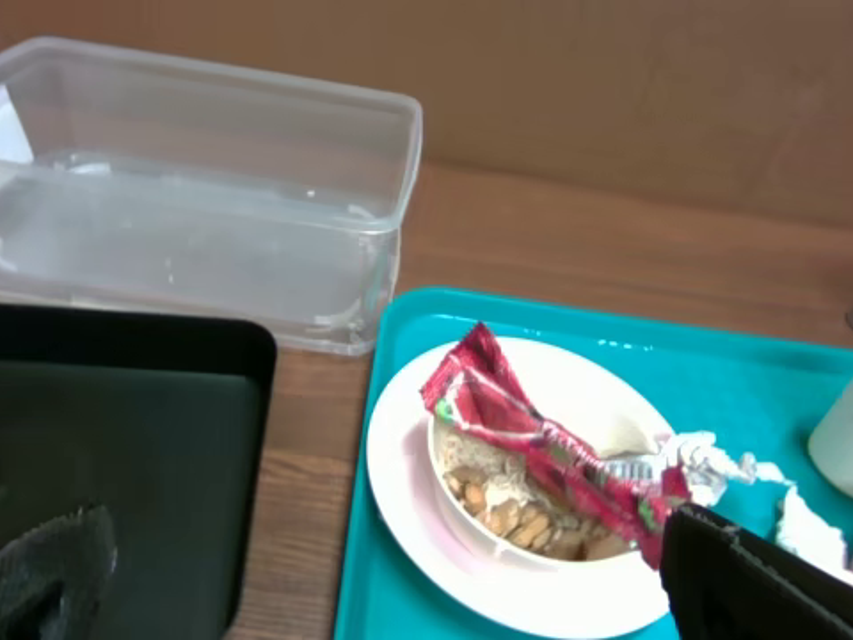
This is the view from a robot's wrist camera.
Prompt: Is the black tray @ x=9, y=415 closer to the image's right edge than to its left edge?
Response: no

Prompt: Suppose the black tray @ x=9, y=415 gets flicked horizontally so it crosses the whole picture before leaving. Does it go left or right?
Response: right

